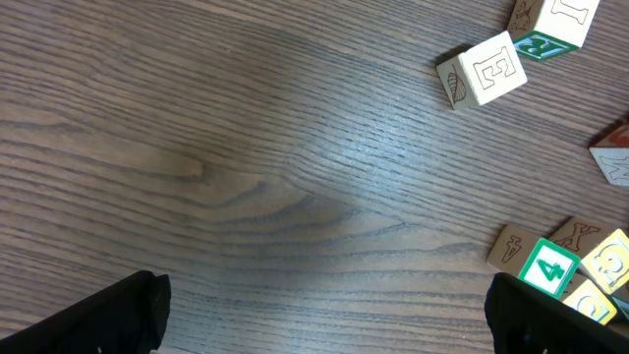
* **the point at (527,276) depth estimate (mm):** 184
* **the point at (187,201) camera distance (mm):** 197
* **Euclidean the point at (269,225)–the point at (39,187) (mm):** 140
